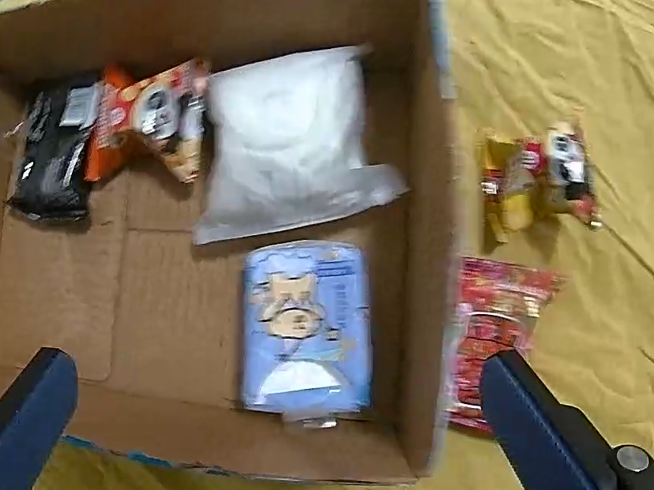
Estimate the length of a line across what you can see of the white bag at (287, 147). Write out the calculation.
Real span ~ 10.0 cm
Endpoints: (270, 59), (303, 226)
Apparent span = sqrt((303 - 270)**2 + (226 - 59)**2) = 170 px
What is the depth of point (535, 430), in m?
0.080
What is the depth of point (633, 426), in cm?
24.2
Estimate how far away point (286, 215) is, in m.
0.278
